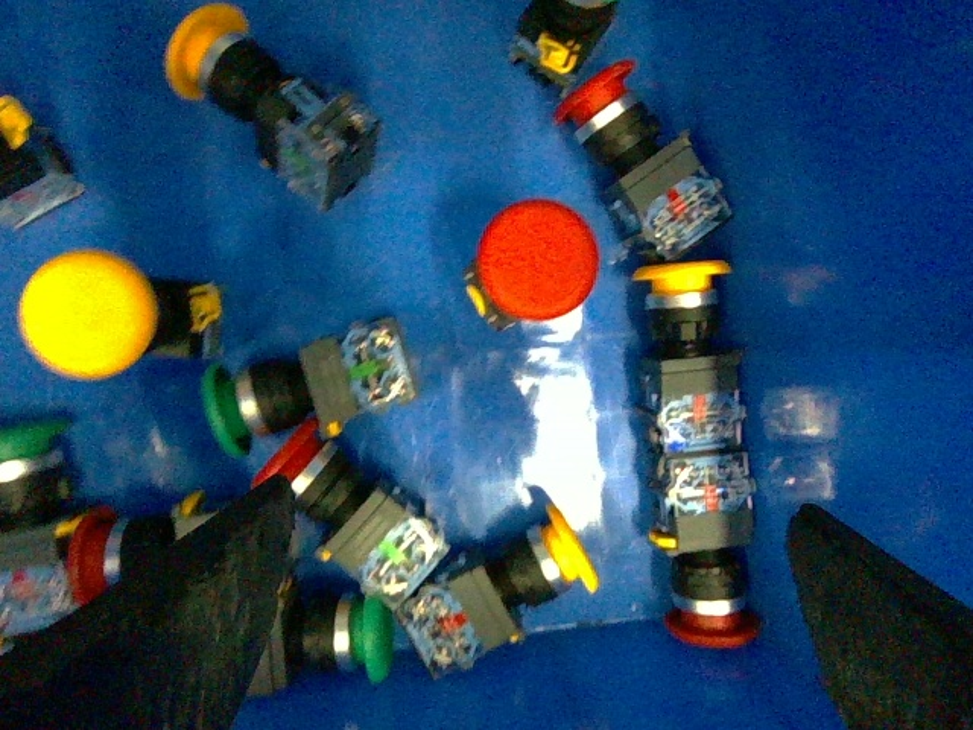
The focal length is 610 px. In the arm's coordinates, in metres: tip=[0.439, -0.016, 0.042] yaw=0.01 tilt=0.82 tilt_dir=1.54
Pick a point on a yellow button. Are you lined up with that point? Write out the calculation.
Yellow button: at (570, 548)
Going straight down, the gripper lands at: (482, 537)
Gap right in the image ≈ 0.032 m
Gap up in the image ≈ -0.004 m
Image right, in the arm's axes = (cos(yaw), sin(yaw)) = (cos(0.01), sin(0.01)) = (1.000, 0.010)
Image up, in the arm's axes = (-sin(yaw), cos(yaw)) = (-0.010, 1.000)
Move = gap right × image right + gap up × image up = 0.032 × (1.000, 0.010) + (-0.004) × (-0.010, 1.000) = (0.032, -0.004) m
Target = tip + move = (0.439, -0.016) + (0.032, -0.004) = (0.471, -0.020) m
Distance to move = √(0.032² + (-0.004)²) = 0.032 m
Lined up (within 0.02 m)? 0.032 ≥ 0.02, so no
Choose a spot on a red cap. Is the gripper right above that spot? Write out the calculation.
Red cap: at (537, 262)
Going straight down, the gripper lands at: (482, 537)
Gap right in the image ≈ 0.010 m
Gap up in the image ≈ 0.079 m
Image right, in the arm's axes = (cos(yaw), sin(yaw)) = (cos(0.01), sin(0.01)) = (1.000, 0.010)
Image up, in the arm's axes = (-sin(yaw), cos(yaw)) = (-0.010, 1.000)
Move = gap right × image right + gap up × image up = 0.010 × (1.000, 0.010) + 0.079 × (-0.010, 1.000) = (0.009, 0.079) m
Target = tip + move = (0.439, -0.016) + (0.009, 0.079) = (0.448, 0.063) m
Distance to move = √(0.009² + 0.079²) = 0.080 m
Lined up (within 0.02 m)? 0.080 ≥ 0.02, so no
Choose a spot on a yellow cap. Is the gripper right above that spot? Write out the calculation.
Yellow cap: at (88, 314)
Going straight down, the gripper lands at: (482, 537)
Gap right in the image ≈ -0.122 m
Gap up in the image ≈ 0.057 m
Image right, in the arm's axes = (cos(yaw), sin(yaw)) = (cos(0.01), sin(0.01)) = (1.000, 0.010)
Image up, in the arm's axes = (-sin(yaw), cos(yaw)) = (-0.010, 1.000)
Move = gap right × image right + gap up × image up = -0.122 × (1.000, 0.010) + 0.057 × (-0.010, 1.000) = (-0.123, 0.056) m
Target = tip + move = (0.439, -0.016) + (-0.123, 0.056) = (0.316, 0.040) m
Distance to move = √((-0.123)² + 0.056²) = 0.135 m
Lined up (within 0.02 m)? 0.135 ≥ 0.02, so no
